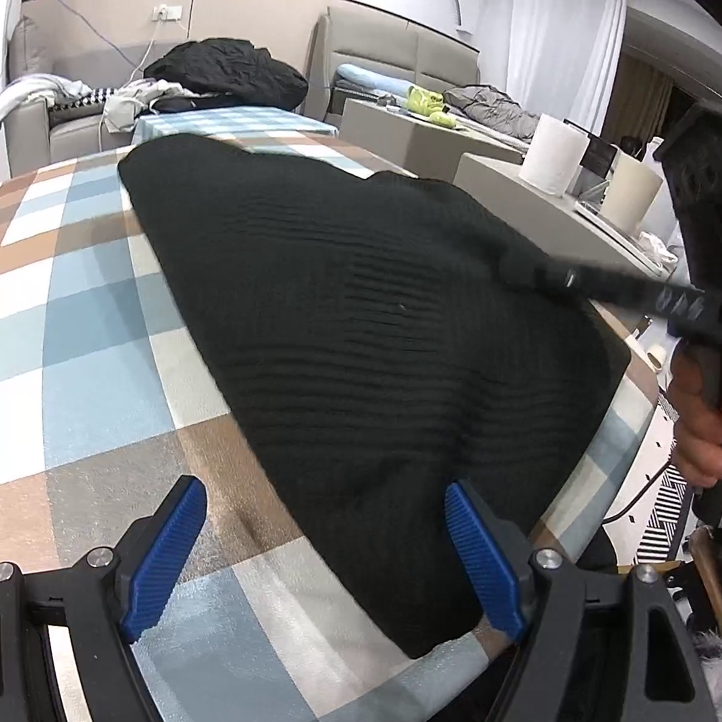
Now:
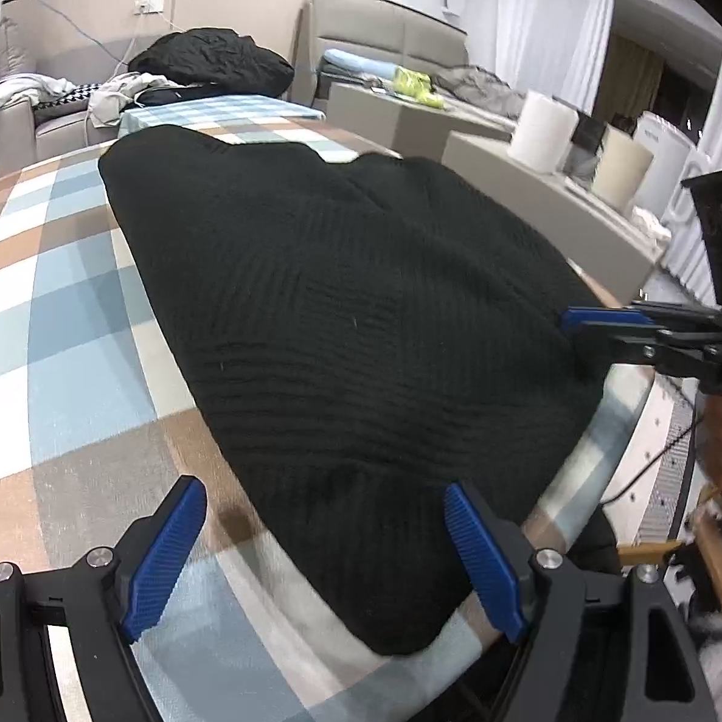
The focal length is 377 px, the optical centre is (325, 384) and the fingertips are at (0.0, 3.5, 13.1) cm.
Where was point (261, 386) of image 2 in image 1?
[287, 386]
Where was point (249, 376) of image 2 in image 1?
[275, 376]
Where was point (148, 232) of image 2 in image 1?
[172, 236]
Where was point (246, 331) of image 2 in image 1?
[271, 333]
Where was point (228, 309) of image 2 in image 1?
[254, 312]
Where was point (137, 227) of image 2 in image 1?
[161, 230]
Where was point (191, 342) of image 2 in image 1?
[218, 343]
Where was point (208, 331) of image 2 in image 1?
[234, 333]
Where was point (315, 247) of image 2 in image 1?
[337, 255]
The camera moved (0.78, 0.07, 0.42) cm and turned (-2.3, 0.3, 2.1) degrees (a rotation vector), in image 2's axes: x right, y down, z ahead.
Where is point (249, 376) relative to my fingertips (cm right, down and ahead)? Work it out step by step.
Match in image 1: (275, 376)
Lens distortion: small
Without the rotation = (275, 376) rotated by (2.3, -0.3, -2.1) degrees = (272, 363)
Disparity in x = 272 − 249 = 23 px
Pixels from centre = 272 − 325 = -53 px
Depth = (focal length × move right − pixels from centre × move ahead) ÷ disparity = (377 × 0.78 − (-53) × 0.42) ÷ 23 = (294.06 − (-22.26)) ÷ 23 = 316.32 ÷ 23 = 13.8 cm
Right of the camera = (x − centre x) × depth ÷ focal length = (249 − 325) × 13.8 ÷ 377 = -2.8 cm
Down from the camera = (y − centre y) × depth ÷ focal length = (376 − 384) × 13.8 ÷ 377 = -0.3 cm
From the fingertips = (right, down, depth) − fingertips = (-2.8, -0.3, 13.8) − (0.0, 3.5, 13.1) = (-2.8, -3.8, 0.7) cm
Between the fingers? no
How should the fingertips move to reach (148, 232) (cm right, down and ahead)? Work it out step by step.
Match in image 1: (172, 236)
Lens distortion: too large to triangulate
Depth by eye ≈ 19.3 cm
Right of the camera ≈ -10.5 cm
Down from the camera ≈ -9.0 cm
From the fingertips = (right, down, depth) − fingertips = (-10.5, -9.0, 19.3) − (0.0, 3.5, 13.1) = (-10.5, -12.5, 6.2) cm
Between the fingers? no
